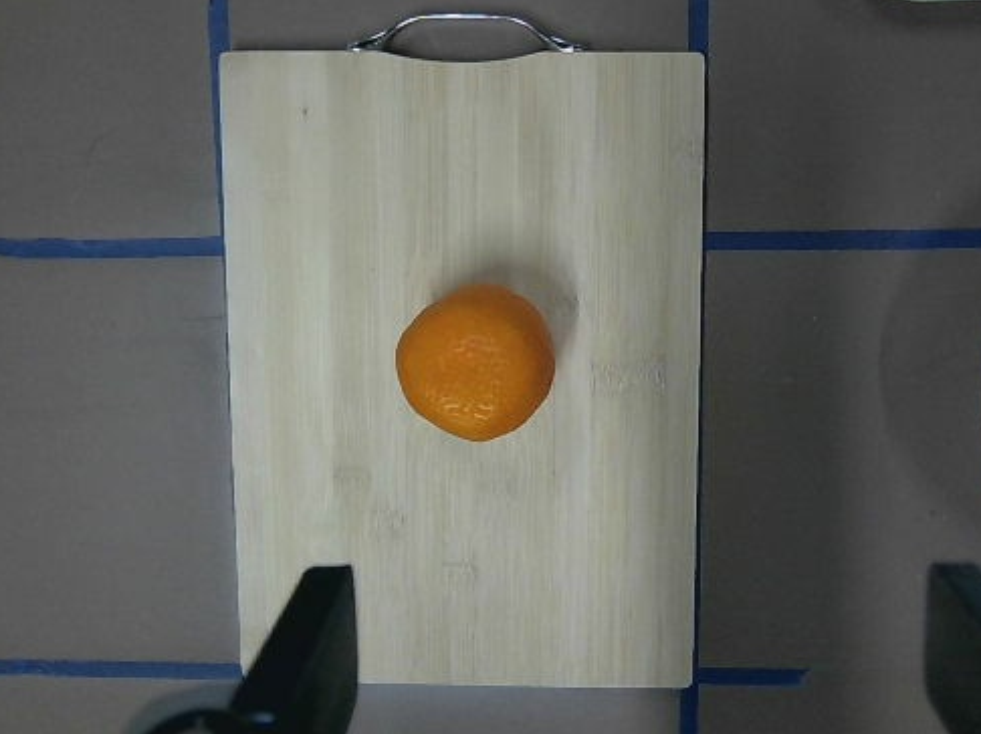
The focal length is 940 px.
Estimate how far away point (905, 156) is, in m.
0.472
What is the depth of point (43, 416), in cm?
50.3
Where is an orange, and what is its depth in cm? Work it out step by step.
Pixel: (477, 353)
Opposite edges: (407, 399), (547, 328)
Apparent size = sqrt((547 - 407)^2 + (399 - 328)^2) = 157 px
True size ≈ 7.1 cm
Distance from the camera = focal length * true size / apparent size = 940 * 7.1 / 157 = 42.5 cm
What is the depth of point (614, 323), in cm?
47.7
